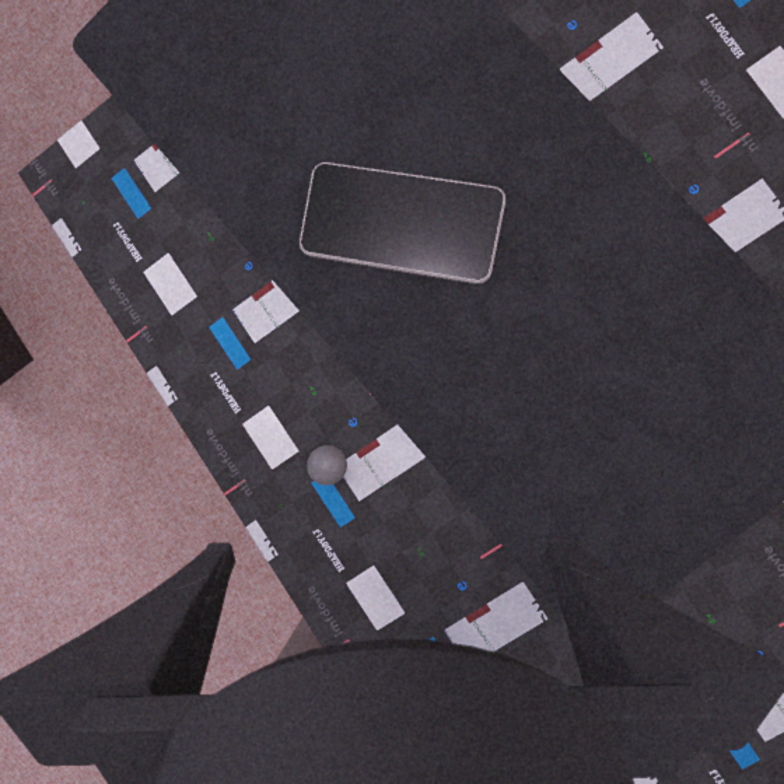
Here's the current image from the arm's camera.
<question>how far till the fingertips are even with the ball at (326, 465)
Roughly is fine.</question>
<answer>Roughly 7 in ahead of the tips.</answer>
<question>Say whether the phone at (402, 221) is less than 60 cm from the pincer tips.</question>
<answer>Yes.</answer>
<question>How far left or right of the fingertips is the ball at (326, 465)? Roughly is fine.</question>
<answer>From here, 2 in to the left.</answer>
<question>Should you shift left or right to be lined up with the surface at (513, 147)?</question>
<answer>I'd say right.</answer>
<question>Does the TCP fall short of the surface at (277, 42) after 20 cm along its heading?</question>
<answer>Yes.</answer>
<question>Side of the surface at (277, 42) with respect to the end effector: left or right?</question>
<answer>Easy: left.</answer>
